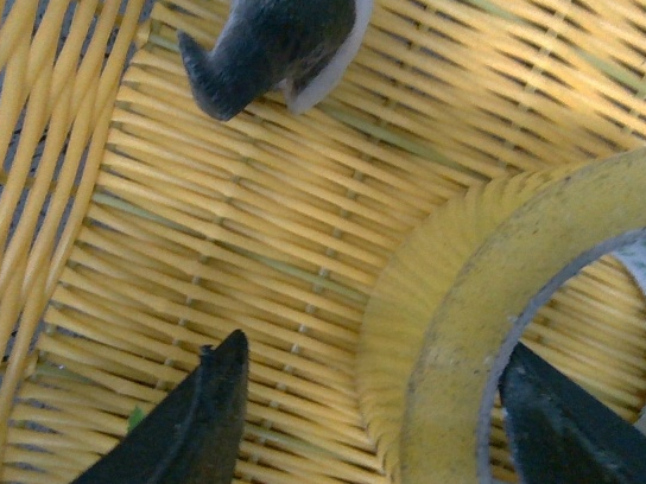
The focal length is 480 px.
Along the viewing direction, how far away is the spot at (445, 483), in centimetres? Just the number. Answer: 8.2
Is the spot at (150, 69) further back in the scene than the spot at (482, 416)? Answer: yep
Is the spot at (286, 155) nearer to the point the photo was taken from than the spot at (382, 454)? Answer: nope
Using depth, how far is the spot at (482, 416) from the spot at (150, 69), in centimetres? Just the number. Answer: 11.2
